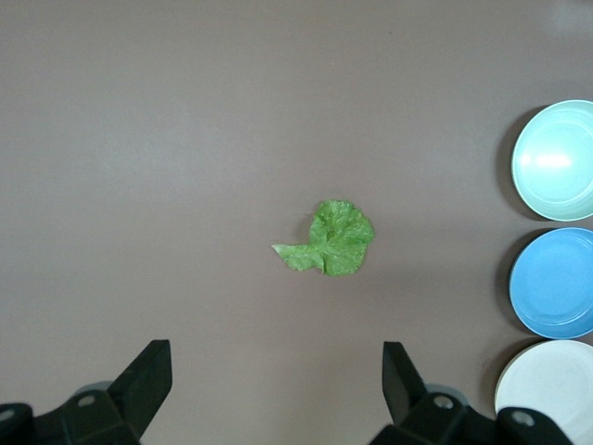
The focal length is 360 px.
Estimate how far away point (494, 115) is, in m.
0.60
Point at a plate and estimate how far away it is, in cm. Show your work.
Pixel: (552, 155)
Endpoints: (552, 106), (552, 219)
Span in pixels = 219 − 106 = 113 px
True span ≈ 18.8 cm
Distance from the camera = focal length × true span ÷ span in pixels = 360 × 18.8 ÷ 113 = 59.9 cm
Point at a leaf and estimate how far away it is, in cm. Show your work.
Pixel: (340, 232)
Endpoints: (300, 270), (363, 215)
Span in pixels = √((363 − 300)² + (270 − 215)²) = 84 px
True span ≈ 14.2 cm
Distance from the camera = focal length × true span ÷ span in pixels = 360 × 14.2 ÷ 84 = 60.9 cm
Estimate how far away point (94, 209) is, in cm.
60.0
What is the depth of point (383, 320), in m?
0.64
